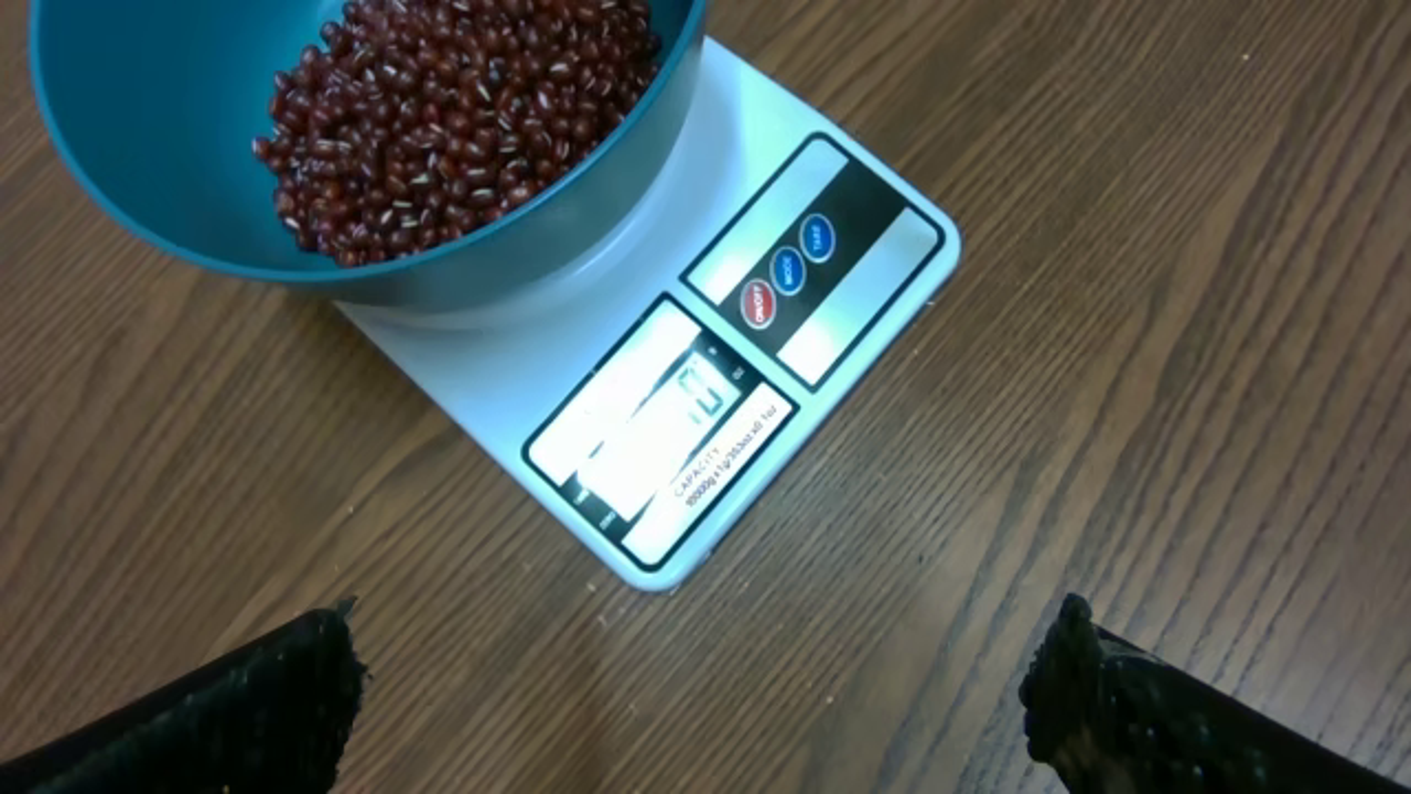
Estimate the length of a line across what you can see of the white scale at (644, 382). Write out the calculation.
True size ≈ 15.1 cm
Opposite edges: (499, 460), (822, 116)
Apparent size = √((822 − 499)² + (460 − 116)²) = 472 px
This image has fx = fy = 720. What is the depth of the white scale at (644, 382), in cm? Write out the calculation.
Distance from the camera = focal length × true size / apparent size = 720 × 15.1 / 472 = 23.0 cm
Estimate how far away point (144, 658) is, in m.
0.235
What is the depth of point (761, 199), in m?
0.230
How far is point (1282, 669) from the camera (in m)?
0.203
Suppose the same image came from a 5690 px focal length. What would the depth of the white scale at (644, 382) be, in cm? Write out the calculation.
Distance from the camera = focal length × true size / apparent size = 5690 × 15.1 / 472 = 182.0 cm
